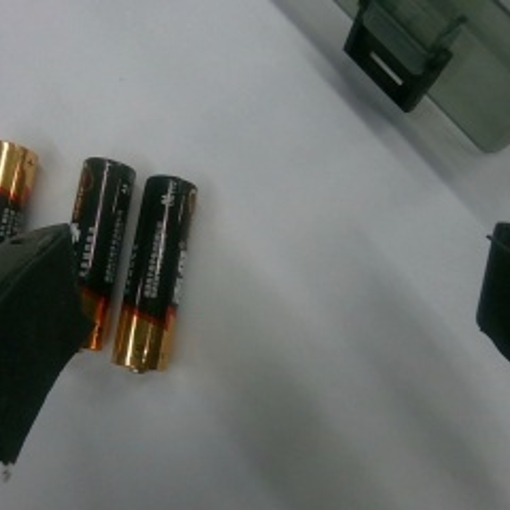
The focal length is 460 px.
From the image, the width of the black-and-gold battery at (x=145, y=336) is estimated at 1.4 cm.
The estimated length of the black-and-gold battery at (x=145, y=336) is 5.0 cm.
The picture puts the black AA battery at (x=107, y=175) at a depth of 12.0 cm.
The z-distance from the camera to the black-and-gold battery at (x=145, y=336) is 11.3 cm.
